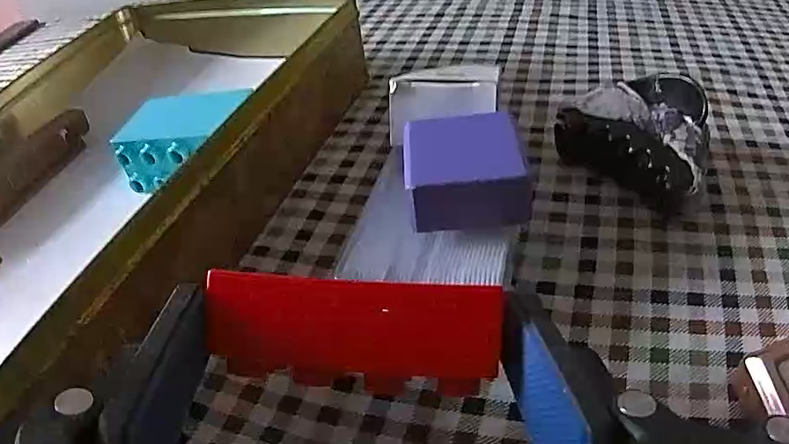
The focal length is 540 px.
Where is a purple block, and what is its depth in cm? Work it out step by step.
Location: (465, 164)
Edges: (404, 178), (527, 166)
Size in the image = sqrt((527 - 404)^2 + (178 - 166)^2) = 124 px
Physical size ≈ 3.7 cm
Depth = focal length * physical size / size in the image = 540 * 3.7 / 124 = 16.1 cm
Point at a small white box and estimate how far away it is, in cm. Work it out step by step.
Location: (465, 89)
Edges: (389, 113), (498, 83)
Size in the image = sqrt((498 - 389)^2 + (113 - 83)^2) = 113 px
Physical size ≈ 4.1 cm
Depth = focal length * physical size / size in the image = 540 * 4.1 / 113 = 19.6 cm
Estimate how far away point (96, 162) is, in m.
0.279
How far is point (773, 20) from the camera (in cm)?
30.2
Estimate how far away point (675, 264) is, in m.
0.164
